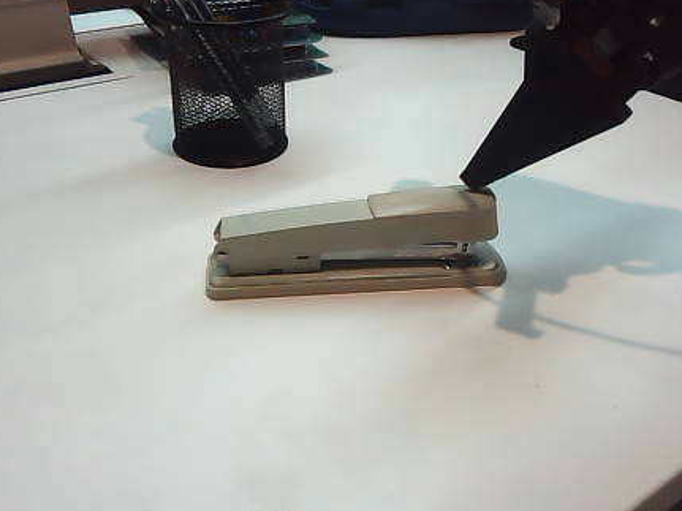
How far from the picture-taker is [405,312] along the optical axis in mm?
363

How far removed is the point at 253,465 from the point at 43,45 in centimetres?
55.9

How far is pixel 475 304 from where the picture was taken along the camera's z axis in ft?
1.212

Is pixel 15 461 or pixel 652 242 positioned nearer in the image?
pixel 15 461

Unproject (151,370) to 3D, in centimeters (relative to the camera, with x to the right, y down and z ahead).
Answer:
(-8.5, 5.2, 32.2)

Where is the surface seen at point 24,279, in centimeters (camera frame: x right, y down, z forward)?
(-16.6, 1.3, 38.0)

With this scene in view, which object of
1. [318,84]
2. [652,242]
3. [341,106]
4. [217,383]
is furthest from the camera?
[318,84]

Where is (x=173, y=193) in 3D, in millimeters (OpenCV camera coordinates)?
(-108, -40, 464)

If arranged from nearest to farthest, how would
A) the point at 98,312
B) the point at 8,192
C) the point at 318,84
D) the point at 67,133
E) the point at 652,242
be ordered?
the point at 98,312, the point at 652,242, the point at 8,192, the point at 67,133, the point at 318,84

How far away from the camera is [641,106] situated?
61.2cm

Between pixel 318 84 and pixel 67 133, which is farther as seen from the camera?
pixel 318 84

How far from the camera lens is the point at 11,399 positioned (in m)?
0.306

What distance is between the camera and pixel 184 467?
0.276 m

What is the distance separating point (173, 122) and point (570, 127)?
0.329m

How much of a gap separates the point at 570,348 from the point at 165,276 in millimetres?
211

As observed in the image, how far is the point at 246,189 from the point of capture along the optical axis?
1.550ft

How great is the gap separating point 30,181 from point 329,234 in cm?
23.0

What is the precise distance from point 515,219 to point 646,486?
0.206 m

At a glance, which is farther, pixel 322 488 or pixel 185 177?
pixel 185 177

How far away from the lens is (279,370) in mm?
324

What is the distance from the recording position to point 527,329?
13.90 inches

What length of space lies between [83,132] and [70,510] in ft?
1.160

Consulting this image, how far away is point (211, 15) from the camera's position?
495 millimetres
